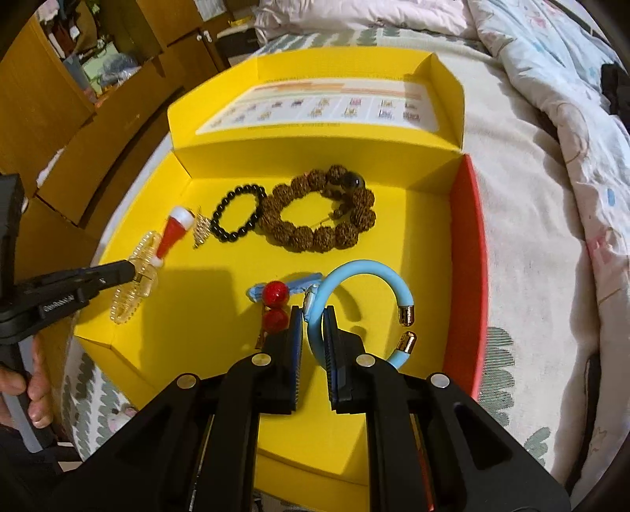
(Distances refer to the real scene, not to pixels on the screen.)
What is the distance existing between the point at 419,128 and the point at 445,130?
26 millimetres

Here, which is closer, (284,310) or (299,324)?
(299,324)

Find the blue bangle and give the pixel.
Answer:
(366, 268)

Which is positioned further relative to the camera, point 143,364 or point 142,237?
point 142,237

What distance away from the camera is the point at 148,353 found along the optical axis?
0.607 ft

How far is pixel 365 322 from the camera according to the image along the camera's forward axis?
0.535 feet

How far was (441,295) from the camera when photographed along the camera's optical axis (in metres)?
0.161

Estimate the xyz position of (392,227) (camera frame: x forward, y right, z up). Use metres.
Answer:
(0.197, 0.068, 0.022)

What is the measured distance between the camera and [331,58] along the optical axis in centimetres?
32.0

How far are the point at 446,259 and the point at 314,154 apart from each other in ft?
0.491

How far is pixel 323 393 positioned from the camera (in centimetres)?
14.4

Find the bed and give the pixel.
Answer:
(524, 221)

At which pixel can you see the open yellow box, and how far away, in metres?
(394,252), 0.185 metres

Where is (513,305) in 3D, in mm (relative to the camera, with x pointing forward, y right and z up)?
(145, 166, -43)

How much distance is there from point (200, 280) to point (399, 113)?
0.257m

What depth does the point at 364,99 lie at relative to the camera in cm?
23.8

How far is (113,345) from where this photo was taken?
19.7cm

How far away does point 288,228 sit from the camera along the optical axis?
0.640ft

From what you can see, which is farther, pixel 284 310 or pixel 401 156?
pixel 401 156

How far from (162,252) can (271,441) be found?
0.690 ft
